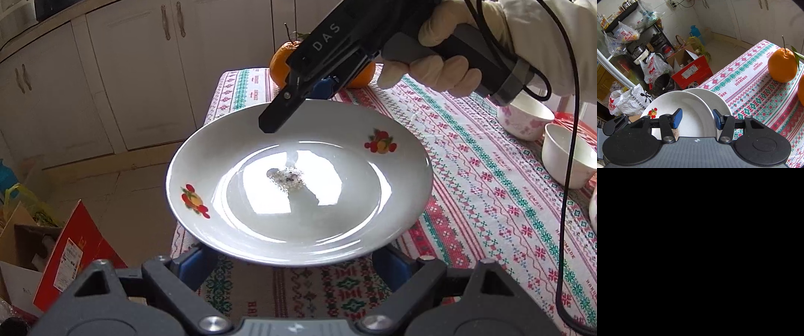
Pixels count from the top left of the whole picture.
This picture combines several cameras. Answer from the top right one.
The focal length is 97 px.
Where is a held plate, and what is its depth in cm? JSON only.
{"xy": [690, 110], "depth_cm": 15.9}
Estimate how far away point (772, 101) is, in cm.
15.9
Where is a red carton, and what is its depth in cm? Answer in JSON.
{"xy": [692, 73], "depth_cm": 77.5}
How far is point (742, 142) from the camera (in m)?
0.050
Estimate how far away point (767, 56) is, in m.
0.222
